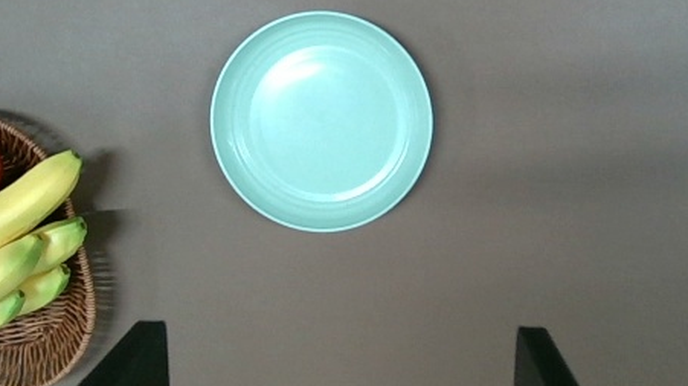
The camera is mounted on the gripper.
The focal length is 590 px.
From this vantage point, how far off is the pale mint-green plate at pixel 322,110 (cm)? 54.8 centimeters
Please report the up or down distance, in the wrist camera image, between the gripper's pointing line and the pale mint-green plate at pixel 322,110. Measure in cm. 5.2 centimeters up
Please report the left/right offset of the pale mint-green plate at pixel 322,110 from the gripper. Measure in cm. 4.4 centimeters to the left
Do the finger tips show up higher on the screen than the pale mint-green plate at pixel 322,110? no
